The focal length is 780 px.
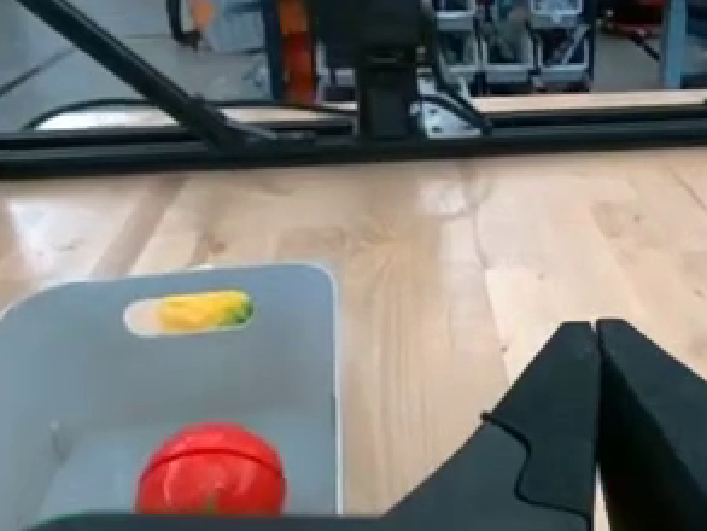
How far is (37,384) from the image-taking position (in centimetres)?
37.7

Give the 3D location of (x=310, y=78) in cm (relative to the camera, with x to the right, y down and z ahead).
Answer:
(-13.2, -61.5, 260.3)

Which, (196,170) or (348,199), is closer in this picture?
(348,199)

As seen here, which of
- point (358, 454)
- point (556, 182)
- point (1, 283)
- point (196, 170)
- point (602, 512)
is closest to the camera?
point (602, 512)

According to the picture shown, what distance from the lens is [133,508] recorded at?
1.135ft

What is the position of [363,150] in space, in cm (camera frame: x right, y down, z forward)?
(1.1, -10.0, 68.4)

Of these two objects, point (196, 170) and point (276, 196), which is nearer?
point (276, 196)

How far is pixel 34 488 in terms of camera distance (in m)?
0.366

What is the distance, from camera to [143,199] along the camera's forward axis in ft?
2.127

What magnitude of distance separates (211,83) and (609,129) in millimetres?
2726

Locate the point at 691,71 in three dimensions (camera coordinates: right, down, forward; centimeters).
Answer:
(127.1, -73.6, 273.6)

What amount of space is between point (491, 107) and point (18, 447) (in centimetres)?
53.4

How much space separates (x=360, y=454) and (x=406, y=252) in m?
0.197

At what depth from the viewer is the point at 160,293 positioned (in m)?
0.377

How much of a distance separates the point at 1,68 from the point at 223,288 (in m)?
3.750

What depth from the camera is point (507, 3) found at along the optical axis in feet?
7.031

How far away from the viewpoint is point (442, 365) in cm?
42.2

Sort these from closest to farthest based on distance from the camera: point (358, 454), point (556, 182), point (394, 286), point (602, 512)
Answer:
1. point (602, 512)
2. point (358, 454)
3. point (394, 286)
4. point (556, 182)

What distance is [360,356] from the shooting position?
43.9 cm

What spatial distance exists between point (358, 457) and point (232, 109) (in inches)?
20.69

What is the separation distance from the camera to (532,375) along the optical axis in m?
0.084

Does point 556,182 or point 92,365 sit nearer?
point 92,365

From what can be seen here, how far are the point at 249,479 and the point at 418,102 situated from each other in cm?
45.1
